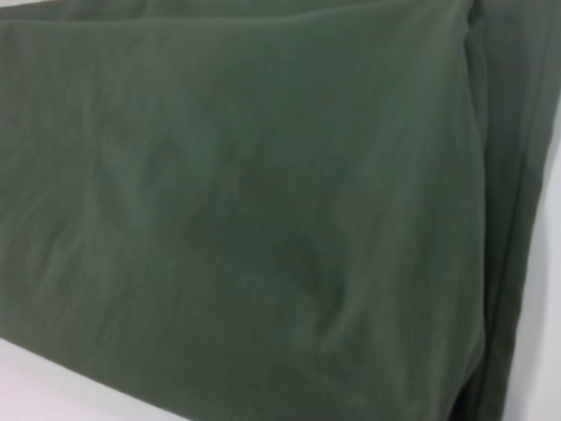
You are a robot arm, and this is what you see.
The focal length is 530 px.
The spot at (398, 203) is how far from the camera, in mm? 231 millimeters or so.
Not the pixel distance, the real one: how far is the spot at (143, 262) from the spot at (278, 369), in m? It comes to 0.094 meters.
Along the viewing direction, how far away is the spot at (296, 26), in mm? It's roughly 310 millimeters from the lens.
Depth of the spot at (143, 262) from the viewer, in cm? Depth: 26.9 centimeters.
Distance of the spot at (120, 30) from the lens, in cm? 37.5 centimeters from the camera.
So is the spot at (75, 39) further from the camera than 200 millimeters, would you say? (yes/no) Yes
